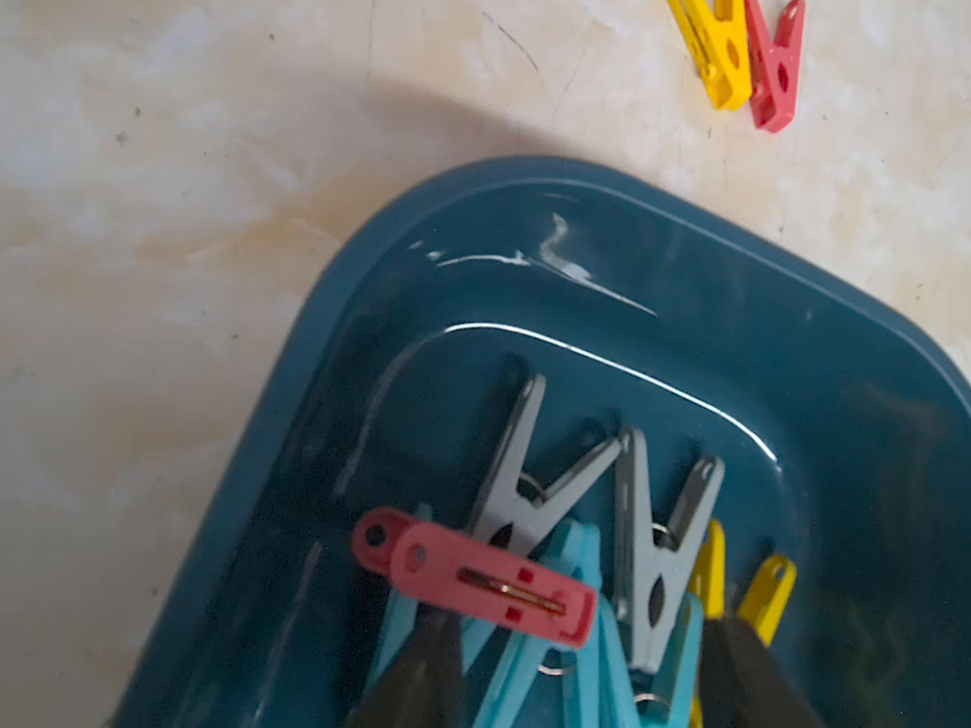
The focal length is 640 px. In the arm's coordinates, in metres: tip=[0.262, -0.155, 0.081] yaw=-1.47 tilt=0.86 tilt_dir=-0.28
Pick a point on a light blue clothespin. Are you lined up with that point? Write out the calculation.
Light blue clothespin: pixel (564, 551)
Going straight down, the gripper lands at: (501, 617)
Gap right in the picture ≈ 0.021 m
Gap up in the picture ≈ 0.010 m
Picture right, in the arm's axes = (cos(yaw), sin(yaw)) = (cos(-1.47), sin(-1.47)) = (0.101, -0.995)
Picture up, in the arm's axes = (-sin(yaw), cos(yaw)) = (0.995, 0.101)
Move = gap right × picture right + gap up × picture up = 0.021 × (0.101, -0.995) + 0.010 × (0.995, 0.101) = (0.012, -0.020) m
Goal = tip + move = (0.262, -0.155) + (0.012, -0.020) = (0.274, -0.175) m
Distance to move = √(0.012² + (-0.020)²) = 0.023 m
Lined up (within 0.02 m)? 0.023 ≥ 0.02, so no
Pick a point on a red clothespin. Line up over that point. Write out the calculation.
Red clothespin: pixel (450, 571)
Going straight down, the gripper lands at: (501, 617)
Gap right in the picture ≈ -0.012 m
Gap up in the picture ≈ 0.008 m
Picture right, in the arm's axes = (cos(yaw), sin(yaw)) = (cos(-1.47), sin(-1.47)) = (0.101, -0.995)
Picture up, in the arm's axes = (-sin(yaw), cos(yaw)) = (0.995, 0.101)
Move = gap right × picture right + gap up × picture up = -0.012 × (0.101, -0.995) + 0.008 × (0.995, 0.101) = (0.007, 0.013) m
Goal = tip + move = (0.262, -0.155) + (0.007, 0.013) = (0.269, -0.142) m
Distance to move = √(0.007² + 0.013²) = 0.015 m
Lined up before moving (within 0.02 m)? 0.015 < 0.02, so yes
